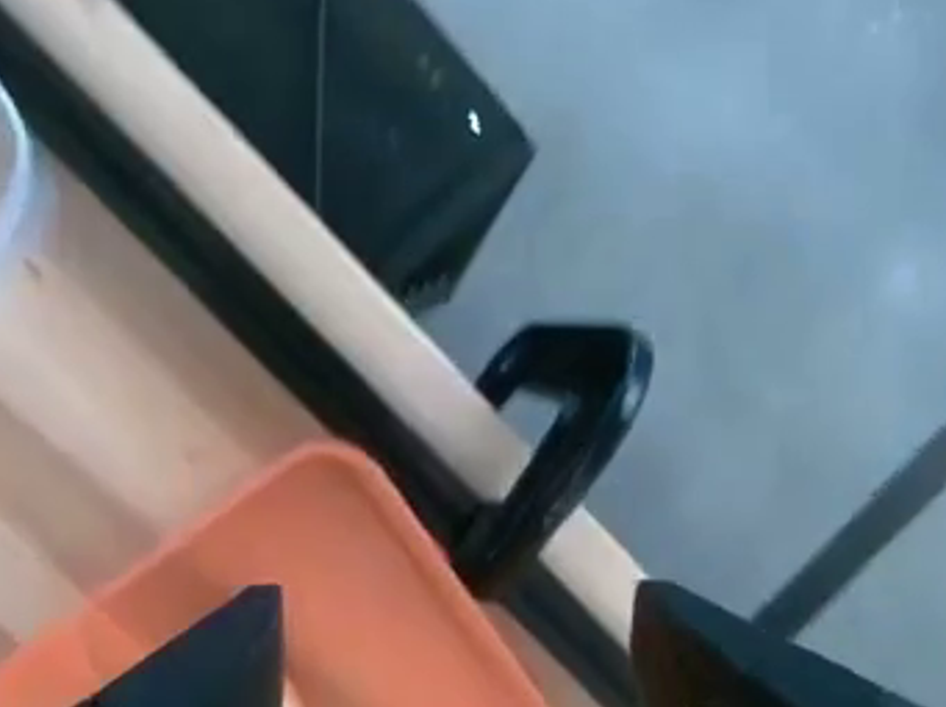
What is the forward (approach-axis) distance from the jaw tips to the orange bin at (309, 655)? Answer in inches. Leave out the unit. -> 7.0
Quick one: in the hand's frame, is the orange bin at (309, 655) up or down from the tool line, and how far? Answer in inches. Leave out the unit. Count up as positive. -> -4.7
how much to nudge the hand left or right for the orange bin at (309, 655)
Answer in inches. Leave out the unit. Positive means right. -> -1.4
